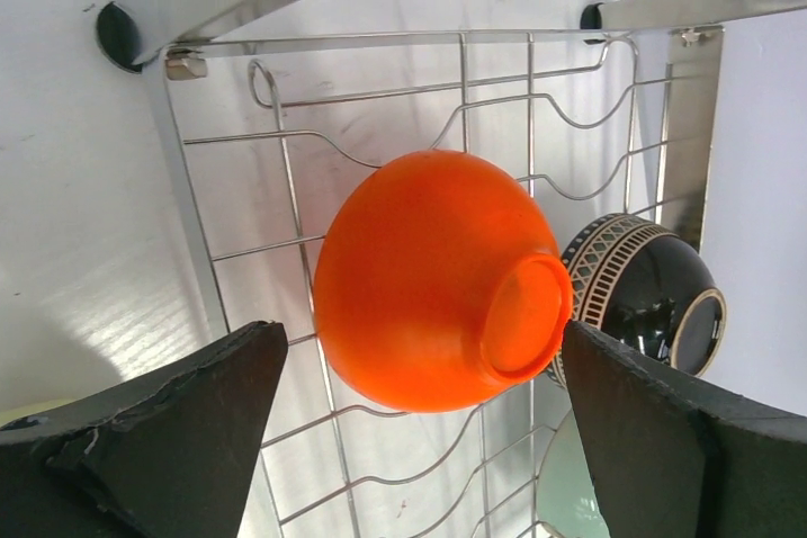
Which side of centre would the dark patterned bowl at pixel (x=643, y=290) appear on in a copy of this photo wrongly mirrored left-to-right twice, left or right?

Right

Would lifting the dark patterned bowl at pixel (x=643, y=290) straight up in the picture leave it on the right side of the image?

Yes

